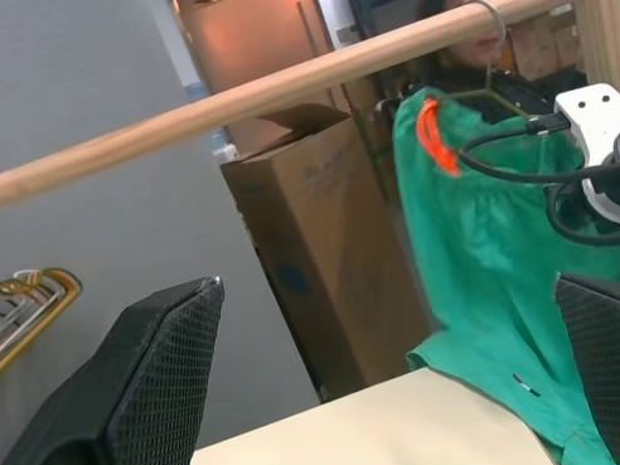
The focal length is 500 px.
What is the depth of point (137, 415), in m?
0.065
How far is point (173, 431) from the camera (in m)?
0.076
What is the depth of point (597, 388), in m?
0.089
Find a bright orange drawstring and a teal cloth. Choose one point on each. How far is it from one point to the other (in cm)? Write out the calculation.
Bright orange drawstring: at (431, 106), depth ≈ 46.9 cm
Teal cloth: at (490, 253), depth ≈ 47.3 cm
Offset in the image plane ≈ 15.1 cm
Depth offset = 47.3 - 46.9 = 0.4 cm
Total distance = √(offset in the image plane² + depth offset²) = √(15.1² + 0.4²) = 15.1 cm
